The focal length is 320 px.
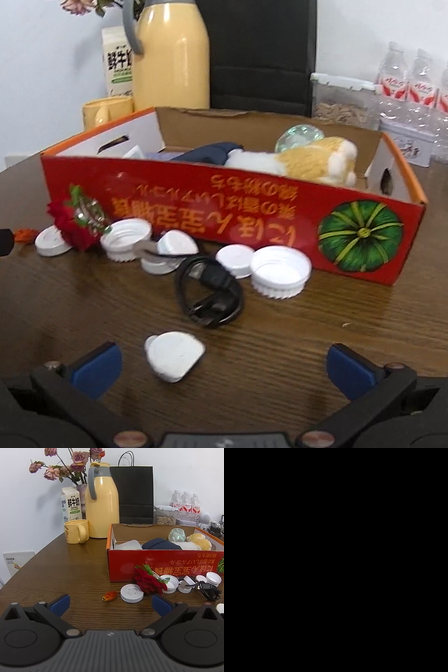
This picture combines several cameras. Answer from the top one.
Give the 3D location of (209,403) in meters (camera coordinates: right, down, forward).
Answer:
(-0.008, 0.090, 0.143)

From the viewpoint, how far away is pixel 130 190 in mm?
252

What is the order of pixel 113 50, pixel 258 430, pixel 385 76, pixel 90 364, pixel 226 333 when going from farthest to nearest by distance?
1. pixel 113 50
2. pixel 385 76
3. pixel 226 333
4. pixel 258 430
5. pixel 90 364

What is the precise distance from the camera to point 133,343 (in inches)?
6.88

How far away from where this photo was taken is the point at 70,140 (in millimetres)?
307

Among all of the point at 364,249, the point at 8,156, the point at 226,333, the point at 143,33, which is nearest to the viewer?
the point at 226,333

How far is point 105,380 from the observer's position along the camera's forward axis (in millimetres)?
104

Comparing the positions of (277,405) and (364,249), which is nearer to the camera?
(277,405)

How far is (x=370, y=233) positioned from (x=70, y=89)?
39.71 inches

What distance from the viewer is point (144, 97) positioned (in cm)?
51.9

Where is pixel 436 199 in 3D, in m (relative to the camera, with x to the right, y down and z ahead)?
(0.297, -0.045, 0.379)

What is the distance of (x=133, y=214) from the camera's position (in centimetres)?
26.6

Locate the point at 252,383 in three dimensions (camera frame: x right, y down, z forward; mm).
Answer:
(15, 83, 153)

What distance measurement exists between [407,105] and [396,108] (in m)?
0.026

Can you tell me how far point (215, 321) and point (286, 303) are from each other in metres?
0.053

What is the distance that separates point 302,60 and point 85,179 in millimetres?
454

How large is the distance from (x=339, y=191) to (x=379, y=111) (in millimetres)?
473

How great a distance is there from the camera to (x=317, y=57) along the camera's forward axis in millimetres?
608

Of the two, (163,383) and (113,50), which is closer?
(163,383)

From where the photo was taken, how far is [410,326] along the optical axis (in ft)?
0.601

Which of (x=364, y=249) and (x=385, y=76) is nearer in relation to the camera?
(x=364, y=249)

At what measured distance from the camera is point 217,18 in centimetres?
55.3

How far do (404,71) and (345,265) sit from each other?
53.2 centimetres
